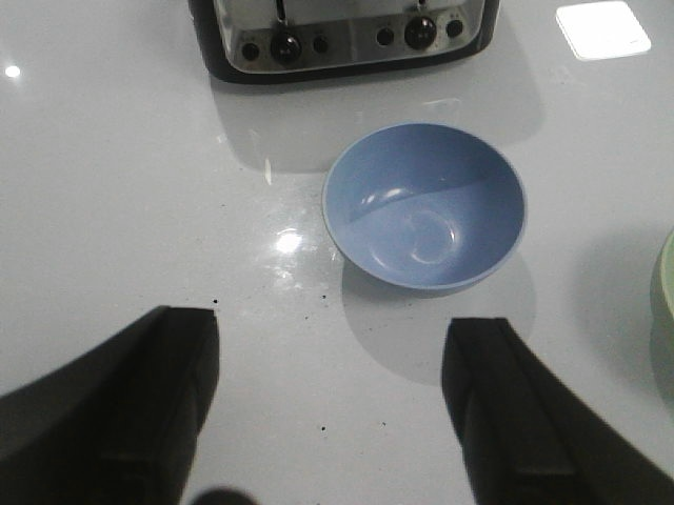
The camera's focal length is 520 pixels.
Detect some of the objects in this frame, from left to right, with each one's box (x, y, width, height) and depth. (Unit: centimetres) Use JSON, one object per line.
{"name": "silver toaster", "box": [191, 0, 308, 83], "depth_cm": 43.4}
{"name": "blue bowl", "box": [322, 123, 204, 167], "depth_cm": 39.9}

